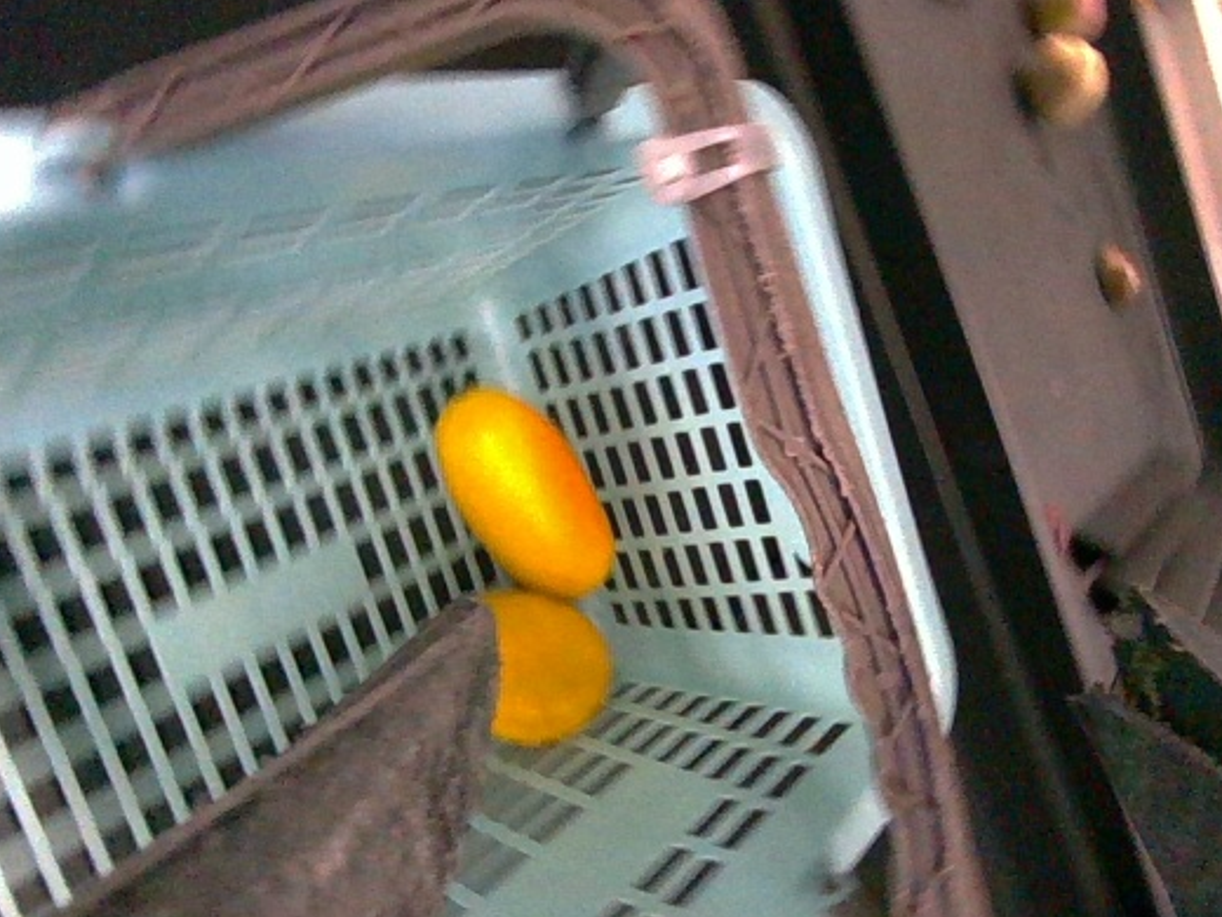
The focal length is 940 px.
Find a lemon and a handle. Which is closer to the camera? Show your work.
Lemon: at (546, 668), depth ≈ 42.6 cm
Handle: at (781, 384), depth ≈ 19.0 cm
Comparison: 19.0 < 42.6
Answer: handle
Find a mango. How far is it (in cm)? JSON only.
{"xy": [527, 485], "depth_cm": 42.2}
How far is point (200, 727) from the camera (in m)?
0.353
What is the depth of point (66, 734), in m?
0.325
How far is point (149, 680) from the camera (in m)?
0.346
